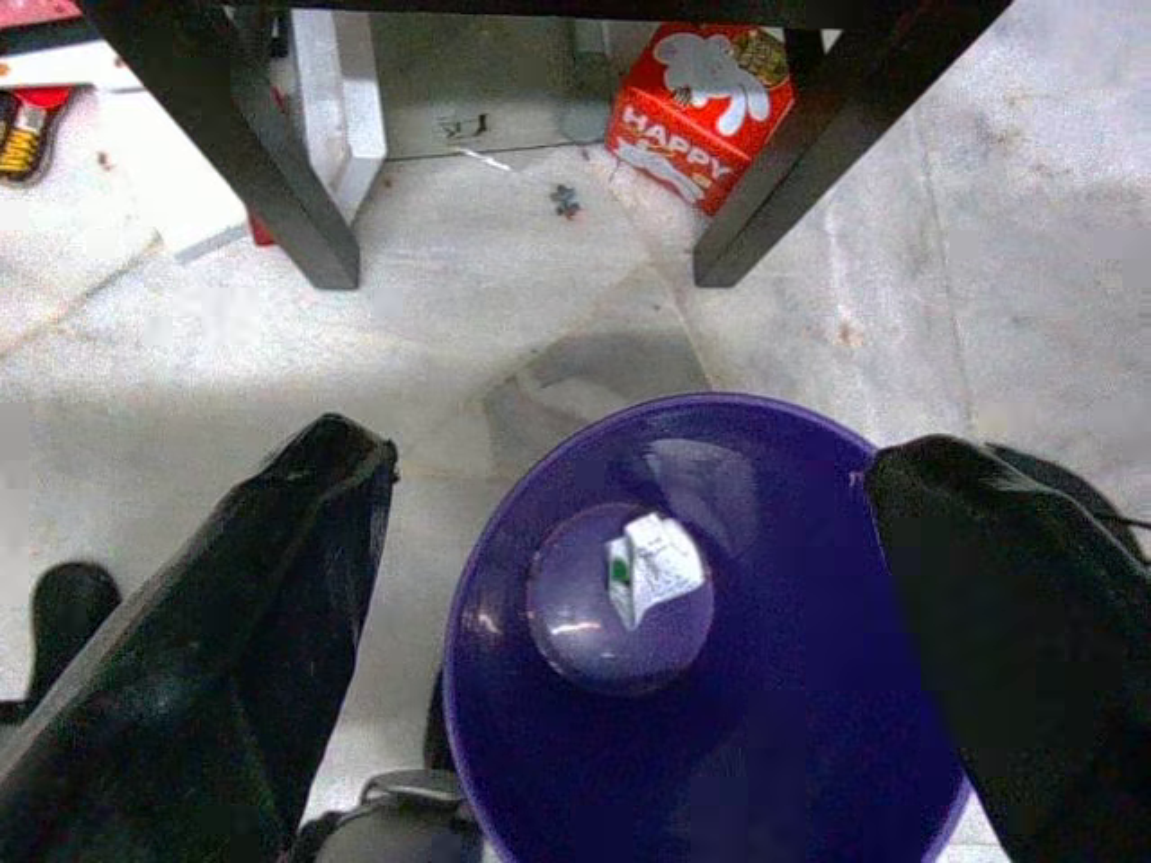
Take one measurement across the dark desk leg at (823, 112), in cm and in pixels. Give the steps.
Physical size ≈ 5.5 cm
Edge pixels: (797, 87), (864, 152)
Apparent size = √((864 - 797)² + (152 - 87)²) = 93 px
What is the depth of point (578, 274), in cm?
65.0
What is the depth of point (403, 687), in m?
0.61
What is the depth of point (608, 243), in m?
0.65
